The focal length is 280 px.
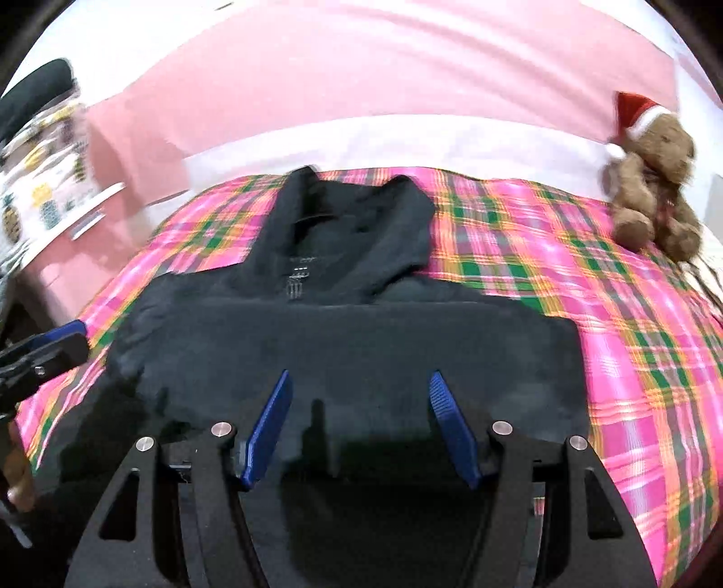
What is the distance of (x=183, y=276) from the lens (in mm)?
338

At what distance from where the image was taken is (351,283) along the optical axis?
29.8 cm

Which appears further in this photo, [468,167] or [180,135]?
[180,135]

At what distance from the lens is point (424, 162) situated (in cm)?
67.4

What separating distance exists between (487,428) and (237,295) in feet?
1.036

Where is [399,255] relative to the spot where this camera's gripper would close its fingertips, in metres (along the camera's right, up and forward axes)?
(0.044, 0.089, 0.172)

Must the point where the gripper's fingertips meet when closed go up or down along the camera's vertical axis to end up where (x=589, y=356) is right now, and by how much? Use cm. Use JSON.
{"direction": "down", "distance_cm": 2.5}

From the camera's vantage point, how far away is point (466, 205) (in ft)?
1.773

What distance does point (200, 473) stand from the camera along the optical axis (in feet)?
0.173

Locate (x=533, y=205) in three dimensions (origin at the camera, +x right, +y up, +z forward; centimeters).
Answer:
(41.1, 23.0, 52.8)

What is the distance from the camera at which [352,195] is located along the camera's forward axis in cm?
44.6

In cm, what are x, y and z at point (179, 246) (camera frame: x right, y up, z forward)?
(-39.6, 12.8, 51.6)

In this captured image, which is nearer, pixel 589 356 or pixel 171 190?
pixel 589 356

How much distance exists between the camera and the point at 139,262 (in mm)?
485

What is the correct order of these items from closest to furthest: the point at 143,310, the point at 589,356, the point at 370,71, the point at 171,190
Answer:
the point at 589,356 → the point at 143,310 → the point at 370,71 → the point at 171,190

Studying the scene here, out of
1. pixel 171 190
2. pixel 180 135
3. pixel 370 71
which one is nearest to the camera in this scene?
pixel 370 71

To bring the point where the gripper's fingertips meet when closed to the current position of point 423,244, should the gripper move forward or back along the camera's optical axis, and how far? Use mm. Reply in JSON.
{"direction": "forward", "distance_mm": 178}

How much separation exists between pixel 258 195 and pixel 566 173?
0.859 metres

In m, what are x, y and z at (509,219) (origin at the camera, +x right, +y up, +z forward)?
(0.310, 0.174, 0.493)

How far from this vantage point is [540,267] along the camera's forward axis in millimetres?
375

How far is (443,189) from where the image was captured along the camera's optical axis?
0.595m

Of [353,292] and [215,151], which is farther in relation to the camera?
[215,151]

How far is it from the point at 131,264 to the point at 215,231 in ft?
0.769

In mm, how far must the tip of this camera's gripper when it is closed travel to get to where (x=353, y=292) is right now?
170

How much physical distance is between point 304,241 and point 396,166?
1.619ft

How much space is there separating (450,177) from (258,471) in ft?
2.433

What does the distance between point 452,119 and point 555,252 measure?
43.3 cm
